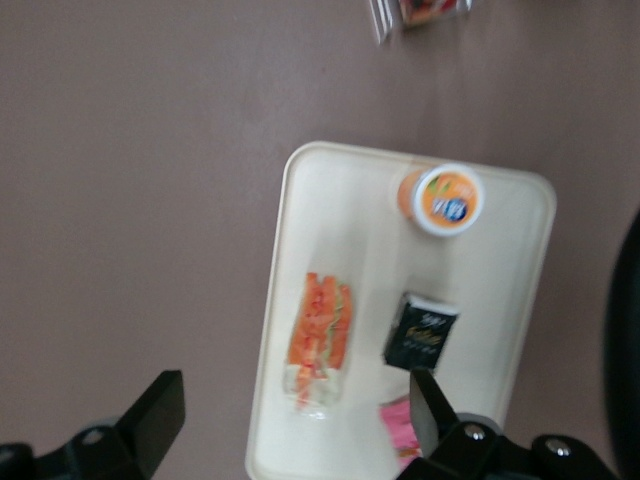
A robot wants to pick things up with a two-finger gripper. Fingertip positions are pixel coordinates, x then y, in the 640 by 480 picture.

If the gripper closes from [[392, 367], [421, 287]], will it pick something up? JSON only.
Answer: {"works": true}

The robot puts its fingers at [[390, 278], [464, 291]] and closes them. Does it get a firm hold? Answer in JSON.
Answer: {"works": false, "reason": "slips"}

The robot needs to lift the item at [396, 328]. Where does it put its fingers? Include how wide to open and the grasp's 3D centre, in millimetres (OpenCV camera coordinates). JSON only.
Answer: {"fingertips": [[374, 320], [451, 346]], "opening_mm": 86, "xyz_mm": [92, 96, 396]}

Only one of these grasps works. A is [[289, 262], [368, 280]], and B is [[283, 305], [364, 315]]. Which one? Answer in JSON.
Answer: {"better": "B", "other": "misses"}

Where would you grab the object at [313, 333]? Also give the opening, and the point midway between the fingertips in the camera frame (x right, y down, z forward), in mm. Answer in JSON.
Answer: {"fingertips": [[278, 341], [352, 349]], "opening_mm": 76, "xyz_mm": [-9, 106, 390]}

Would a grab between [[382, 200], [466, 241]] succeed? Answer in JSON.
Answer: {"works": true}

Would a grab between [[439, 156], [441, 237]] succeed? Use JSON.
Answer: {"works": true}

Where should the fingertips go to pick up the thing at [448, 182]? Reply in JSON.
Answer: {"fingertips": [[426, 241], [447, 153]]}

